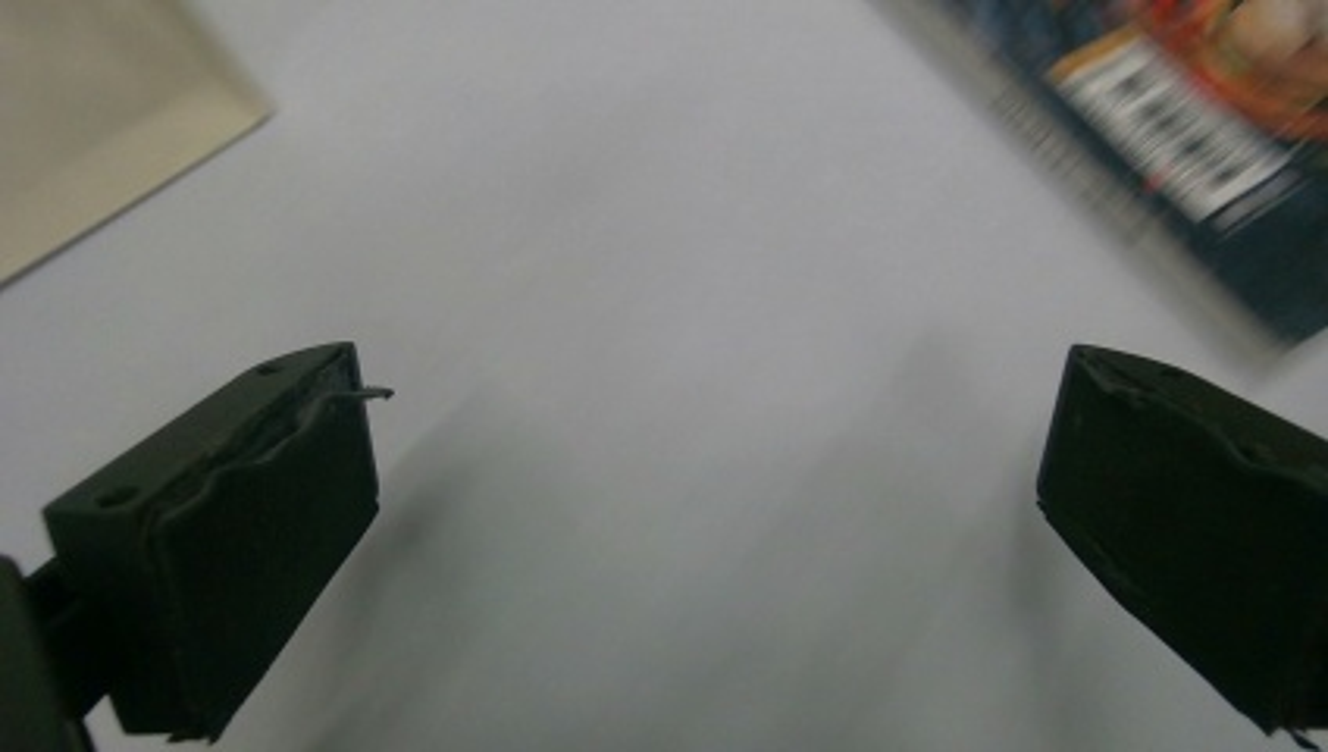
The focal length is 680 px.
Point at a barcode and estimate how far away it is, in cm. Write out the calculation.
Position in the image: (1201, 158)
Edge pixels: (1089, 66), (1246, 191)
Span in pixels = √((1246 - 1089)² + (191 - 66)²) = 201 px
Physical span ≈ 3.8 cm
Distance = focal length · physical span / span in pixels = 680 · 3.8 / 201 = 12.9 cm
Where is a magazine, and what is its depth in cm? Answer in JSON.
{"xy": [1163, 92], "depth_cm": 13.4}
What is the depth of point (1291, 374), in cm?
11.7
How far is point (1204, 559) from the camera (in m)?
0.065
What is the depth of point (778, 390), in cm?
11.4
